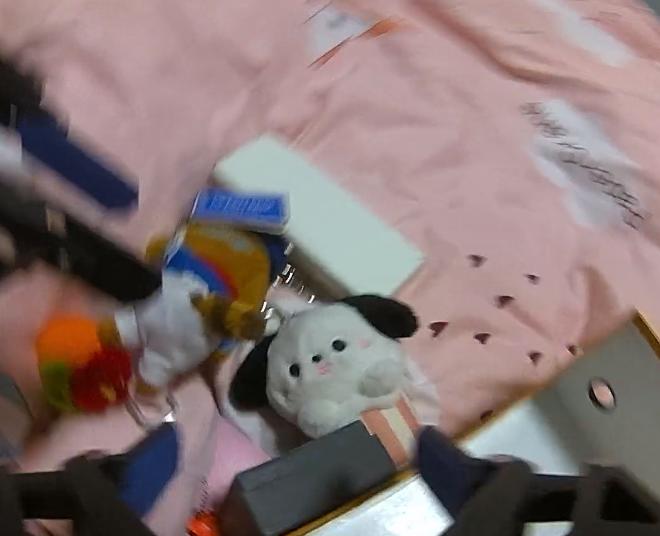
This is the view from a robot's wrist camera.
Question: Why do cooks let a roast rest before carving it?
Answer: So it keeps its juices

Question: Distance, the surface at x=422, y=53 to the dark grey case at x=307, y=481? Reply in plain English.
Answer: Roughly 40.5 cm.

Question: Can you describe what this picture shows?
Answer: A gripper hovers over plush toys, boxes and other small items scattered on a pink printed fabric.

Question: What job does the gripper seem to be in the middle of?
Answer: Picking up or sorting small items

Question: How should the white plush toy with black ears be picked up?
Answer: Gently, around its soft body

